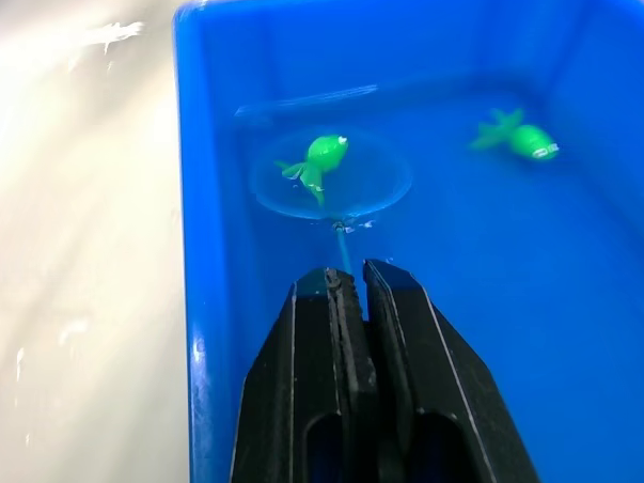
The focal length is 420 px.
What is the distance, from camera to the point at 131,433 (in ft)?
0.531

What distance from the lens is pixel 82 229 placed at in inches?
8.84

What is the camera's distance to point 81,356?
0.596 feet

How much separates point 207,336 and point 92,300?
0.433 feet

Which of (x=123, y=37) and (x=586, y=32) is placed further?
(x=123, y=37)

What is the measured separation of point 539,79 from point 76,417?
27.0cm

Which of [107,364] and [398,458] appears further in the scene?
[107,364]

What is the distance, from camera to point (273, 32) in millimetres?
198

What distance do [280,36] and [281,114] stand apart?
0.121 feet

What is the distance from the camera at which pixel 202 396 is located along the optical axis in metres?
0.087

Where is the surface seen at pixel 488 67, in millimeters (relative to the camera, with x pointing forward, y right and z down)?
(231, 93, -96)

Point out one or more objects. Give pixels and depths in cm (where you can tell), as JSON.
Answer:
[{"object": "green fish", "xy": [319, 158], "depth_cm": 18.7}, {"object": "net", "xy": [331, 178]}]

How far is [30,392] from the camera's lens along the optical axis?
172 millimetres

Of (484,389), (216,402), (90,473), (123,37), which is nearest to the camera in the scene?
(484,389)

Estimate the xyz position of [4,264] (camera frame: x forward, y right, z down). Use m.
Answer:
(0.211, -0.160, 0.012)

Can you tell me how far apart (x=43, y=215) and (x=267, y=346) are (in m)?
0.221

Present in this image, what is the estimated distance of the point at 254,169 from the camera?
19.5 centimetres

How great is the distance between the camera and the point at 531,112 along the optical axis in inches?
8.75
